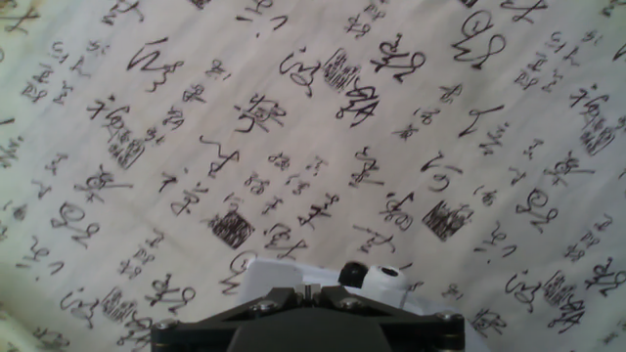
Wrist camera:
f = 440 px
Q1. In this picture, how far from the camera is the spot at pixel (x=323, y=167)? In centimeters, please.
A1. It's 39.5 cm away.

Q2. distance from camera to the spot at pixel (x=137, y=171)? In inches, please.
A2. It's roughly 15.3 in from the lens.

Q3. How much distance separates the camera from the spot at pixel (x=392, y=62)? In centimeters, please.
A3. 37.9 cm from the camera.

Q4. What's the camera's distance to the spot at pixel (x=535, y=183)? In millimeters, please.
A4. It's about 407 mm away.

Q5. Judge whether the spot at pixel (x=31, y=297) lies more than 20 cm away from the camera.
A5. Yep.

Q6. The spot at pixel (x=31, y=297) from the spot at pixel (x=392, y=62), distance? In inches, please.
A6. About 15.2 in apart.

